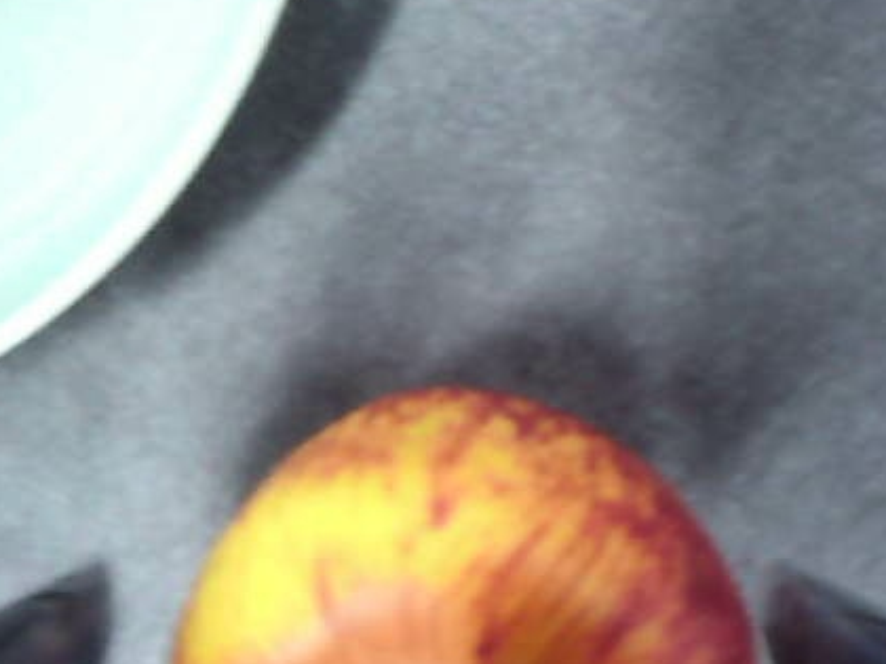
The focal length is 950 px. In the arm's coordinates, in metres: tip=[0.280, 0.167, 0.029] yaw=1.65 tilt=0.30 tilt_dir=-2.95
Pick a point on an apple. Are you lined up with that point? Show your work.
Apple: at (458, 639)
Going straight down, the gripper lands at: (442, 587)
Error right in the image ~ 0.003 m
Error up in the image ~ 0.007 m (as if seen from straight overhead; perspective puts the point's pixel below the landing spot)
Image right, in the arm's axes = (cos(yaw), sin(yaw)) = (cos(1.65), sin(1.65)) = (-0.079, 0.997)
Image up, in the arm's axes = (-sin(yaw), cos(yaw)) = (-0.997, -0.079)
Move = error right * image right + error up * image up = 0.003 * (-0.079, 0.997) + 0.007 * (-0.997, -0.079) = (-0.007, 0.002) m
Target = tip + move = (0.280, 0.167) + (-0.007, 0.002) = (0.273, 0.169) m
Length of the move = sqrt((-0.007)**2 + 0.002**2) = 0.007 m
Lined up (within 0.02 m)? 0.007 < 0.02, so yes
